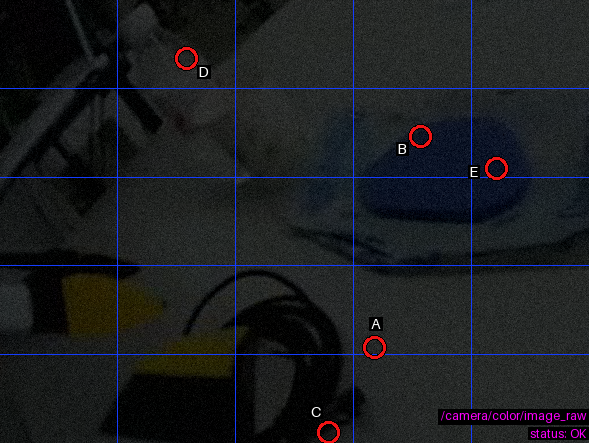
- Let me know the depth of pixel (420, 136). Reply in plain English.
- Roughly 11.7 inches from the viewpoint.
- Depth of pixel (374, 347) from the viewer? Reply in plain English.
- Around 9.1 inches.
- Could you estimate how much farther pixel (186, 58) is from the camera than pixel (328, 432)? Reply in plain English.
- That's about 6.6 inches.
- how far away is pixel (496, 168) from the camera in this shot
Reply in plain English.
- I'd say 9.4 inches.
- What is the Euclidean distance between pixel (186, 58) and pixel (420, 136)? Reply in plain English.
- They're about 8.2 inches apart.
